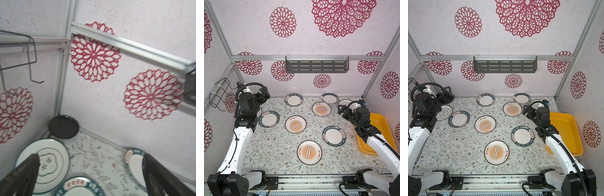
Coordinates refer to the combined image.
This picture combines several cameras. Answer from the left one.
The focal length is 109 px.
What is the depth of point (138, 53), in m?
0.363
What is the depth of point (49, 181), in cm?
35.0
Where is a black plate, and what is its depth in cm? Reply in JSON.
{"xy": [63, 127], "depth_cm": 53.0}
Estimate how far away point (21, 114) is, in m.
0.362
